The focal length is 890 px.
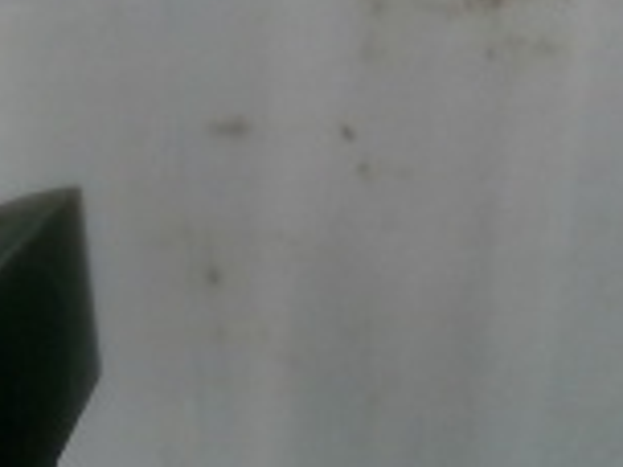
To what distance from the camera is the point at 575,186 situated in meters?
0.171

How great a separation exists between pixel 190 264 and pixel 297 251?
0.022 m

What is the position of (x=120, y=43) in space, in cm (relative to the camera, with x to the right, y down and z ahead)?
(-3.7, -3.7, 17.2)

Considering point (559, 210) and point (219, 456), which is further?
point (219, 456)

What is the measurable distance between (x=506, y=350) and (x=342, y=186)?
1.89 inches

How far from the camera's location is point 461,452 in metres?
0.191

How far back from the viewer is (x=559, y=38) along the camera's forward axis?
0.163 m

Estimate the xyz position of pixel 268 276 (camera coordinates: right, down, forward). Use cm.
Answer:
(-0.9, 0.9, 18.3)

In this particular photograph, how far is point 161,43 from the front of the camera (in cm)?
17.1

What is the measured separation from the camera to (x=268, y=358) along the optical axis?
0.188 m

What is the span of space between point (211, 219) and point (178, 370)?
0.115 feet

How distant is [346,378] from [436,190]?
0.045m

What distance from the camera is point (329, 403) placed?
19.0cm

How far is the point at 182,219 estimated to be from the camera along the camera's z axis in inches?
7.13

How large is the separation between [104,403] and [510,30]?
116 mm

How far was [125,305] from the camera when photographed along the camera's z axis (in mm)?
188

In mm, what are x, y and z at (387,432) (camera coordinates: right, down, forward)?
(16, 42, 191)

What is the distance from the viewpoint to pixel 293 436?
0.634 ft

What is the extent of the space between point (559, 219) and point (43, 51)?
4.19 inches
